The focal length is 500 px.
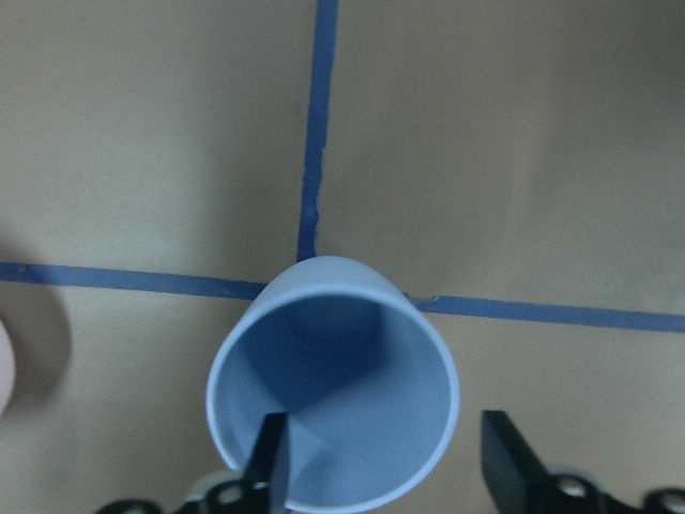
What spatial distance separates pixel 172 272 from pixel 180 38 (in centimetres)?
11.0

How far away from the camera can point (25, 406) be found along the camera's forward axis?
0.856 feet

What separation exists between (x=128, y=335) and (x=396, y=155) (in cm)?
16.4

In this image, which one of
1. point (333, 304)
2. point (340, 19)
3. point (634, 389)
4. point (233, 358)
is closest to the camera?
point (233, 358)

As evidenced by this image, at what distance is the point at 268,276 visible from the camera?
252mm

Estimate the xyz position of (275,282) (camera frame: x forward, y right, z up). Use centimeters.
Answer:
(22.3, -3.1, -1.0)

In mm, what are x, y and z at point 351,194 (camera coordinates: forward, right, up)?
(244, 3, 32)

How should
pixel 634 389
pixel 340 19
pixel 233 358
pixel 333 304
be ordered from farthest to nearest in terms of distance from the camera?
pixel 634 389 → pixel 333 304 → pixel 340 19 → pixel 233 358

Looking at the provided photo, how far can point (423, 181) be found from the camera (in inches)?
9.61

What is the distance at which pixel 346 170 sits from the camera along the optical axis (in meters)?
0.241

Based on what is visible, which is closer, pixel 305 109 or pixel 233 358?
pixel 233 358

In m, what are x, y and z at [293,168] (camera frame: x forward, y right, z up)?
(0.240, -0.025, 0.044)

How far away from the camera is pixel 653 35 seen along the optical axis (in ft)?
0.763

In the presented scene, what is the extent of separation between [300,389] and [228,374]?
0.063 meters

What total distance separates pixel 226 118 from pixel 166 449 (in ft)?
0.586

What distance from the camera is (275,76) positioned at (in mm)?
231

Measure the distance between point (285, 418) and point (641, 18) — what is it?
9.38 inches

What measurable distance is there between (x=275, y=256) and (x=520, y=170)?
129 mm

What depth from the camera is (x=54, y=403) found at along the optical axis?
0.857 ft

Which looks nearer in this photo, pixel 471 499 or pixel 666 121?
pixel 666 121

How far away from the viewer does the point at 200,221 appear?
0.801 ft

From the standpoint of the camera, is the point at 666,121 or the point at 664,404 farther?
the point at 664,404

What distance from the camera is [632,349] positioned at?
26.8 centimetres

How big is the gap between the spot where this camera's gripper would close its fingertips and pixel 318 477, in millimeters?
32

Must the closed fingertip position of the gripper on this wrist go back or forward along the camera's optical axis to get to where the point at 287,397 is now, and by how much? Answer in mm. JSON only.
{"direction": "forward", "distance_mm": 52}

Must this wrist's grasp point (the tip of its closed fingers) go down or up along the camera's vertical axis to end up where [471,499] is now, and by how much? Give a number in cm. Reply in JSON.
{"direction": "down", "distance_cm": 8.0}

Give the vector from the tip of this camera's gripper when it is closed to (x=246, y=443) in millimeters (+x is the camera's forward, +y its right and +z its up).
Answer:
(7, -46, -5)
